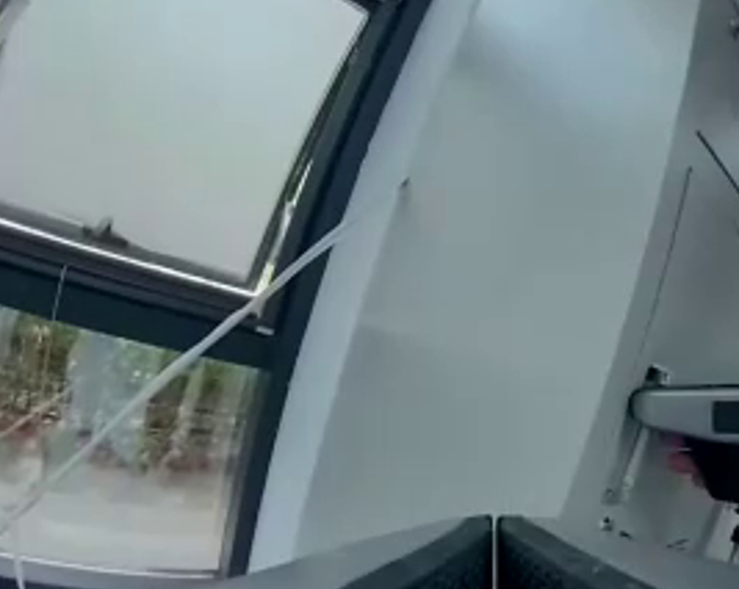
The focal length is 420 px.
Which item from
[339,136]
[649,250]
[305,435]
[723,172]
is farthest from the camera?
[339,136]

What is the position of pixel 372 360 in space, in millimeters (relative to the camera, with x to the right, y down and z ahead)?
(2, 87, 554)

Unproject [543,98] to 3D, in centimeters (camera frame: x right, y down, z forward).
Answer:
(16.4, -20.1, 37.4)

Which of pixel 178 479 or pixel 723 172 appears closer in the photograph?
pixel 723 172

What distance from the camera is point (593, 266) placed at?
265mm

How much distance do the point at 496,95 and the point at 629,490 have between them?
0.447m

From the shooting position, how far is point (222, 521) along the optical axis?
3.313 ft

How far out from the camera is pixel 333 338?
0.720 m

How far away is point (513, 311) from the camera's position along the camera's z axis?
0.330m

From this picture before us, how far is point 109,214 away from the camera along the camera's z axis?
2.737 feet

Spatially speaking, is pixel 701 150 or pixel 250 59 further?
pixel 250 59

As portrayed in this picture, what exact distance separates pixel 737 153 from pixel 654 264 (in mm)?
174

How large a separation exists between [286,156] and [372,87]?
24.1cm

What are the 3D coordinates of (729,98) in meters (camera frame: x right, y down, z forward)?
(0.294, -0.179, 0.254)

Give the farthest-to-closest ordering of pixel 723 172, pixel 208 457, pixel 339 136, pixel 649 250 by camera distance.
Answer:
pixel 208 457, pixel 339 136, pixel 723 172, pixel 649 250

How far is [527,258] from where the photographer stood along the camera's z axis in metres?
0.331

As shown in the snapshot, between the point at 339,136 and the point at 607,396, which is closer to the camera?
the point at 607,396

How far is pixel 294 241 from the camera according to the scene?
0.881 metres

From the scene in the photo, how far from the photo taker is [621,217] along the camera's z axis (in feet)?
0.829

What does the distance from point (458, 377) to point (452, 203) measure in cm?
21.1

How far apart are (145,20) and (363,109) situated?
0.498 metres

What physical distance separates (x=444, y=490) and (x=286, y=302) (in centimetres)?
59.6

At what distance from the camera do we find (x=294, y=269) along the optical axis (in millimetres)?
593
